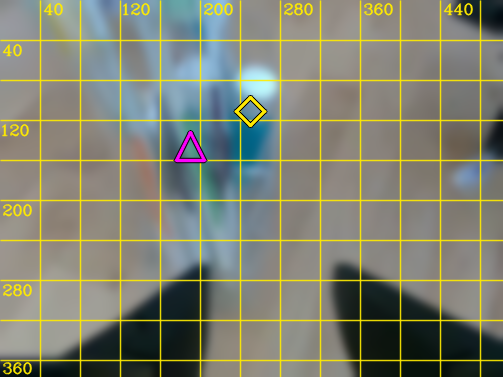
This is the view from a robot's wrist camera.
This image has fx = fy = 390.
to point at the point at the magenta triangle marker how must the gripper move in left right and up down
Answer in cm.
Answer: left: 3.0 cm, up: 2.3 cm
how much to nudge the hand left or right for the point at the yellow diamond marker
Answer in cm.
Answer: left: 0.2 cm
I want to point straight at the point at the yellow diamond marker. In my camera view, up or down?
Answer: up
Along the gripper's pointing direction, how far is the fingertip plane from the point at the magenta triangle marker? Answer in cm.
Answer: 7.2 cm
